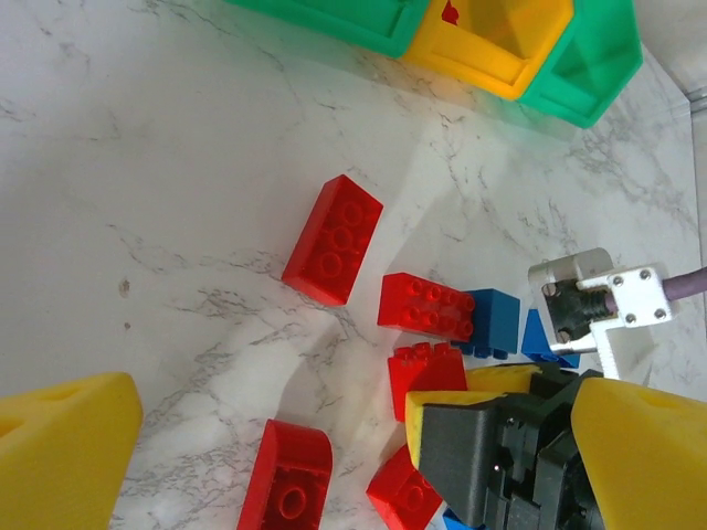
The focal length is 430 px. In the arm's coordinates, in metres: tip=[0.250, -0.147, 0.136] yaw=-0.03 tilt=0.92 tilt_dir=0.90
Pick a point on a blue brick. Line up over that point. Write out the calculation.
Blue brick: pixel (497, 314)
Where the gripper would land: (184, 366)
Error right in the picture ≈ 0.186 m
Error up in the picture ≈ 0.031 m
Picture right, in the arm's axes = (cos(yaw), sin(yaw)) = (cos(-0.03), sin(-0.03)) = (1.000, -0.030)
Picture up, in the arm's axes = (-sin(yaw), cos(yaw)) = (0.030, 1.000)
Move = error right × picture right + error up × picture up = 0.186 × (1.000, -0.030) + 0.031 × (0.030, 1.000) = (0.187, 0.025) m
Goal = tip + move = (0.250, -0.147) + (0.187, 0.025) = (0.437, -0.122) m
Distance to move = √(0.187² + 0.025²) = 0.189 m
Already lined up (within 0.02 m)? 0.189 ≥ 0.02, so no
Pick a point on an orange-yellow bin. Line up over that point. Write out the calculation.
Orange-yellow bin: pixel (524, 38)
Where the gripper would land: (184, 366)
Error right in the picture ≈ 0.213 m
Error up in the picture ≈ 0.236 m
Picture right, in the arm's axes = (cos(yaw), sin(yaw)) = (cos(-0.03), sin(-0.03)) = (1.000, -0.030)
Picture up, in the arm's axes = (-sin(yaw), cos(yaw)) = (0.030, 1.000)
Move = error right × picture right + error up × picture up = 0.213 × (1.000, -0.030) + 0.236 × (0.030, 1.000) = (0.220, 0.230) m
Goal = tip + move = (0.250, -0.147) + (0.220, 0.230) = (0.470, 0.083) m
Distance to move = √(0.220² + 0.230²) = 0.318 m
Already lined up (within 0.02 m)? 0.318 ≥ 0.02, so no
